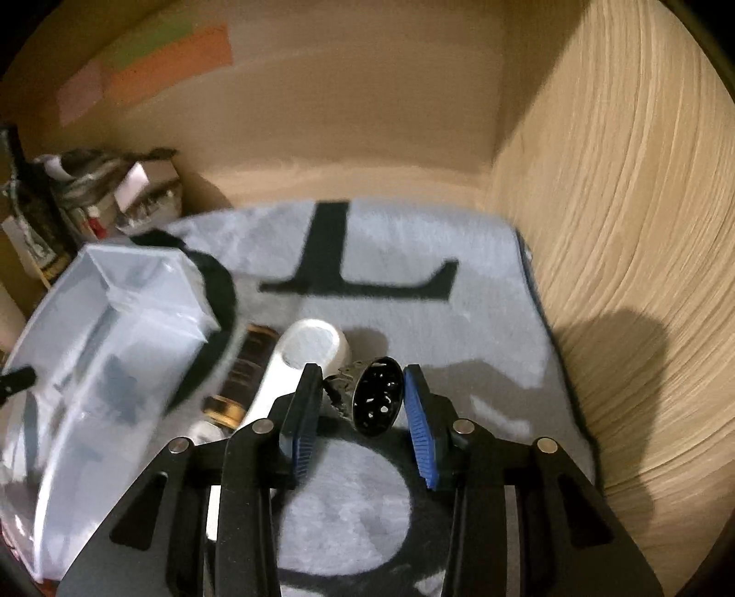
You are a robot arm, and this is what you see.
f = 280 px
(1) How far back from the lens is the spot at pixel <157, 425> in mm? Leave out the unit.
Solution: 149
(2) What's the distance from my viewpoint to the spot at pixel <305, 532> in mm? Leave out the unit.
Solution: 113
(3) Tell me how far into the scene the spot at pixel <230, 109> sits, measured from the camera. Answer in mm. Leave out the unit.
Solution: 263
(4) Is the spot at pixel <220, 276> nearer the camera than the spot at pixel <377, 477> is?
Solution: no
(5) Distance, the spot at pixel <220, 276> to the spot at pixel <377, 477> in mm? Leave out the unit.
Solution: 220
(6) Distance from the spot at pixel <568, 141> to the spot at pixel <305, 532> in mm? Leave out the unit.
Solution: 309
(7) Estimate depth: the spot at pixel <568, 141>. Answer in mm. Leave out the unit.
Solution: 144
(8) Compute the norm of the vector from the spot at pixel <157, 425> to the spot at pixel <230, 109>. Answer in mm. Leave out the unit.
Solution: 348
